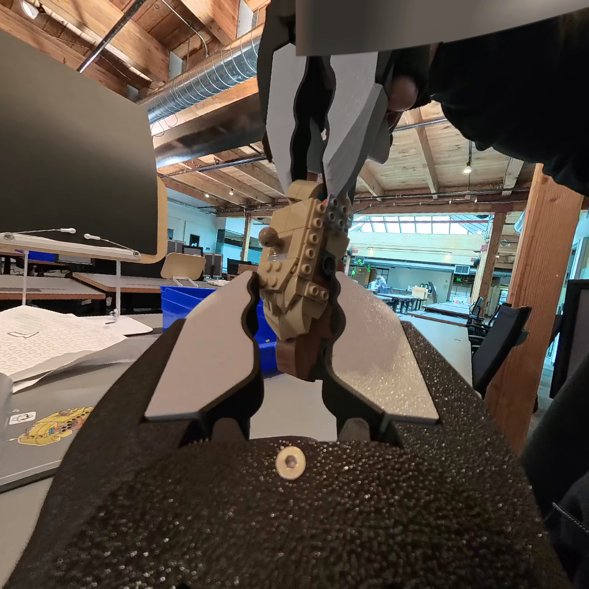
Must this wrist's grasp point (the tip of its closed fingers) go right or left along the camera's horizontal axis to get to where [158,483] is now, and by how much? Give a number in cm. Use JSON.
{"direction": "left", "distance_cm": 2.4}

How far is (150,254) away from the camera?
23.59 inches

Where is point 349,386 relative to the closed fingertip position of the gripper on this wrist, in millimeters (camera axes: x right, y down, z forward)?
(16, 36, -75)

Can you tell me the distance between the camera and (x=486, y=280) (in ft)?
15.901

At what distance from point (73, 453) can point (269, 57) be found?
0.676ft

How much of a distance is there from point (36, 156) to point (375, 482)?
72.1 cm

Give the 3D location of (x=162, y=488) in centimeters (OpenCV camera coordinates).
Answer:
(-2.4, 3.5, 4.5)

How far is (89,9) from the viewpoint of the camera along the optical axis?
7.893ft

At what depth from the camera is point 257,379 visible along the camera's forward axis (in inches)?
2.84

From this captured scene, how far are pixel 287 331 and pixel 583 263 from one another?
18.263 feet

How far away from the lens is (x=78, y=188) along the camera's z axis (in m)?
0.509

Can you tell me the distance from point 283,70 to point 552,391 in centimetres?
91.9

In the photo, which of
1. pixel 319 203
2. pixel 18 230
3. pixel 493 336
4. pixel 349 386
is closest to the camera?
pixel 349 386

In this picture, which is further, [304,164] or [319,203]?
[304,164]

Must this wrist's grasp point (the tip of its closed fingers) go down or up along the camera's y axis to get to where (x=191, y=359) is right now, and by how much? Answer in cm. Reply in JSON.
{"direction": "down", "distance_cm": 3.1}

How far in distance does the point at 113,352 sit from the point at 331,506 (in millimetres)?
410

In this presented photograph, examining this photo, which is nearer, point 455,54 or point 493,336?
point 455,54

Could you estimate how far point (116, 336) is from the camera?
41.3 centimetres

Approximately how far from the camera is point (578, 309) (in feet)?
2.015

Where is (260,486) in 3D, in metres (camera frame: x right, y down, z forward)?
(-0.006, 0.035, 0.046)

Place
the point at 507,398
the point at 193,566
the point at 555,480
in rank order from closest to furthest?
the point at 193,566 < the point at 555,480 < the point at 507,398

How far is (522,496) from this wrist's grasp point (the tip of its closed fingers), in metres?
0.116

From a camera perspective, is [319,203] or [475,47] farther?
[475,47]

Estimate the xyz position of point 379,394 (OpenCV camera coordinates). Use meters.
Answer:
(0.023, 0.027, 0.066)

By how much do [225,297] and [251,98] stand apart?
11.228 feet

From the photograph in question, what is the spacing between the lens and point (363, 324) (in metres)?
0.090

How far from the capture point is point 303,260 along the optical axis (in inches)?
4.63
